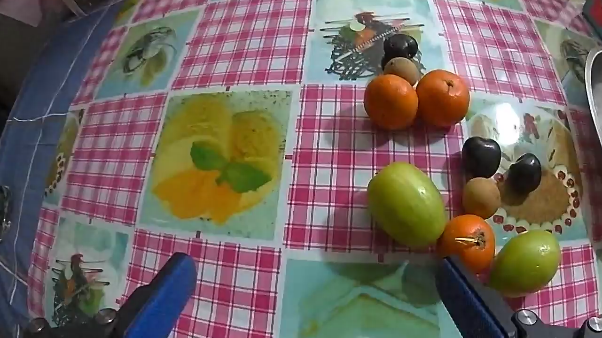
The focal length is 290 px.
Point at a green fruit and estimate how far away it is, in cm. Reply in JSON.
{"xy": [406, 204], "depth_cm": 14.5}
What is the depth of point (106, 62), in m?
0.28
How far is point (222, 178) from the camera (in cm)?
20.1
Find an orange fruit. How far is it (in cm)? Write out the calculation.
Location: (390, 101)
Edges: (363, 102), (418, 102)
Size in the image = 418 - 363 = 55 px
Actual size ~ 3.5 cm
Depth = focal length * actual size / size in the image = 290 * 3.5 / 55 = 18.5 cm
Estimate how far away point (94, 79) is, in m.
0.27
